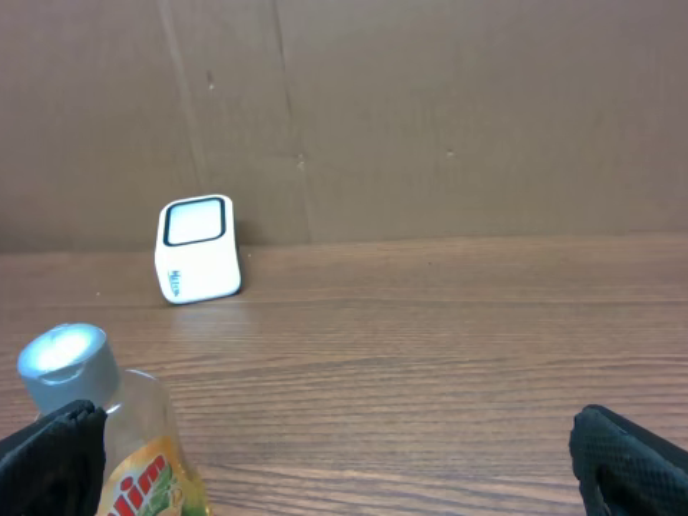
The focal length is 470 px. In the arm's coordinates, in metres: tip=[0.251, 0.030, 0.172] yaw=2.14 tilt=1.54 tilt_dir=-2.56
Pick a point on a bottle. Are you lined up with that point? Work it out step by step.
Bottle: pixel (69, 370)
Spot straight below the gripper: below the picture
Error right in the picture ~ -0.108 m
Error up in the picture ~ 0.065 m
Picture right, in the arm's axes = (cos(yaw), sin(yaw)) = (cos(2.14), sin(2.14)) = (-0.539, 0.842)
Picture up, in the arm's axes = (-sin(yaw), cos(yaw)) = (-0.842, -0.539)
Move = error right * picture right + error up * picture up = -0.108 * (-0.539, 0.842) + 0.065 * (-0.842, -0.539) = (0.003, -0.126) m
Goal = tip + move = (0.251, 0.030) + (0.003, -0.126) = (0.254, -0.096) m
Distance to move = sqrt(0.003**2 + (-0.126)**2) = 0.126 m
Lined up (within 0.02 m)? 0.126 >= 0.02, so no
